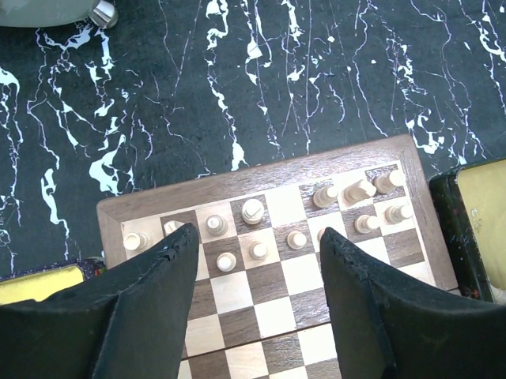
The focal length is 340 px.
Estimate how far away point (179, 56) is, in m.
0.337
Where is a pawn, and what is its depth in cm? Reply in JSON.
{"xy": [398, 212], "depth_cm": 28.1}
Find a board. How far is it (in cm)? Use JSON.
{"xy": [258, 303], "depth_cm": 28.5}
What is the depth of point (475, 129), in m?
0.340
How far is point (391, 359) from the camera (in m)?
0.067
